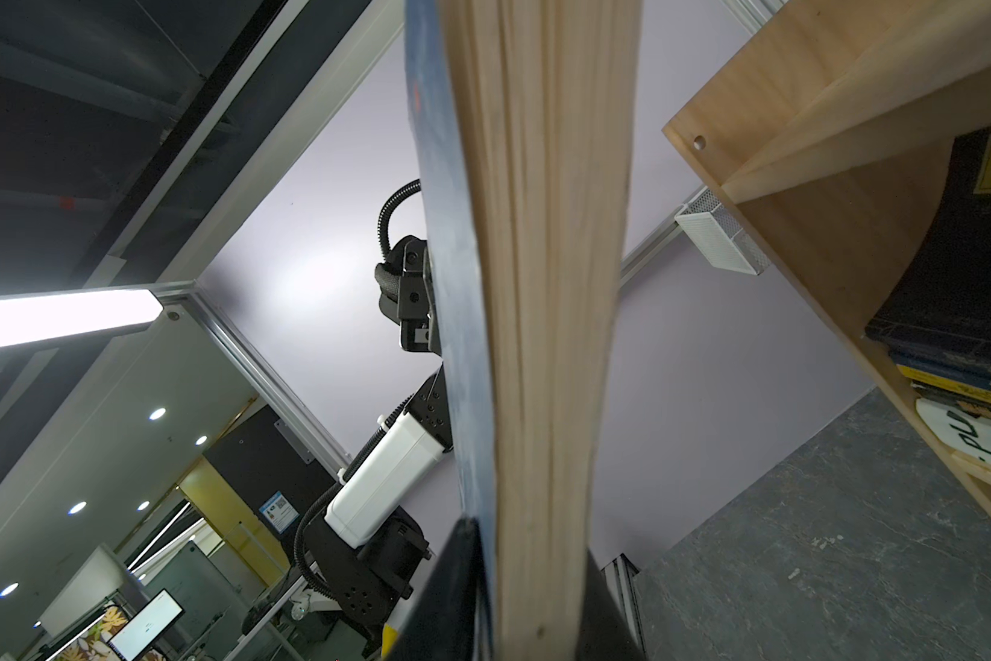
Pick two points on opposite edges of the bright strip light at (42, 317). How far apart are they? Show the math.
Actual span: about 6.2 cm
Edge pixels: (39, 295), (46, 340)
Span in pixels = sqrt((46 - 39)^2 + (340 - 295)^2) = 46 px
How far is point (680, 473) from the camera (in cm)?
71.0
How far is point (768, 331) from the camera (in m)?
0.67
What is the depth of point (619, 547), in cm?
74.2
